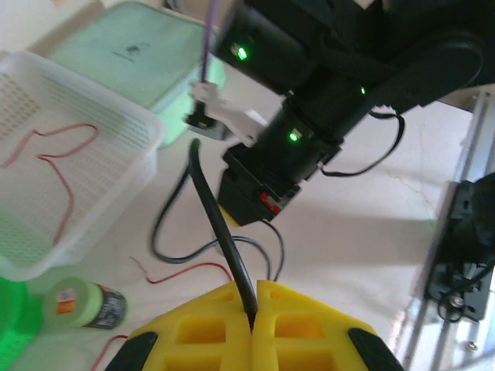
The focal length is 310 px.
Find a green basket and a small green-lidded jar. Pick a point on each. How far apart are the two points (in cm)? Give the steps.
Green basket: pixel (21, 314), depth ≈ 32.6 cm
Small green-lidded jar: pixel (76, 303), depth ≈ 31.4 cm
Gap across the image ≈ 6.9 cm
Depth gap = 32.6 − 31.4 = 1.2 cm
Straight-line distance = √(gap across the image² + depth gap²) = √(6.9² + 1.2²) = 7.0 cm
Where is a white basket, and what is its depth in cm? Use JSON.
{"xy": [45, 98], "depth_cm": 55.1}
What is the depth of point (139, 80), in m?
0.486
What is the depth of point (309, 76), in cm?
20.9
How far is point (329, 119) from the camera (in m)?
0.219
